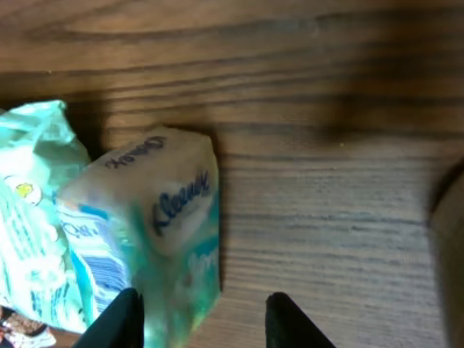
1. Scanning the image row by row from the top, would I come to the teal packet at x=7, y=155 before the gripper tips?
yes
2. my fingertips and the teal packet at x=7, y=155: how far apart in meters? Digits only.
0.075
